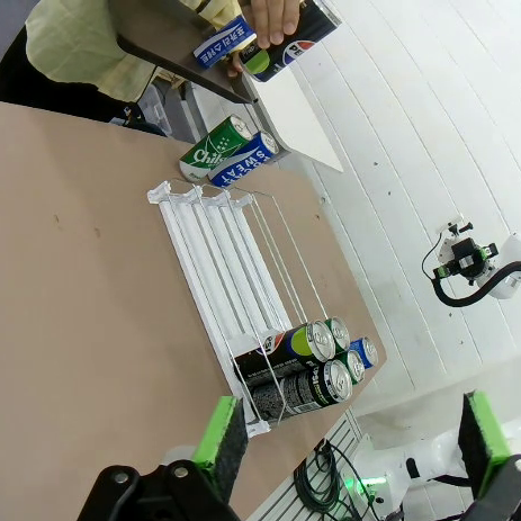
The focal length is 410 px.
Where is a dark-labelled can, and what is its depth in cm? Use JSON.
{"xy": [322, 387], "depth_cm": 48.9}
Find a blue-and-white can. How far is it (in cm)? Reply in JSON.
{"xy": [262, 146], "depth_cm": 66.8}
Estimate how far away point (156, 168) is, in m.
0.605
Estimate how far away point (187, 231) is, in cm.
60.0
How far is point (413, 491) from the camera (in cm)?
207.4
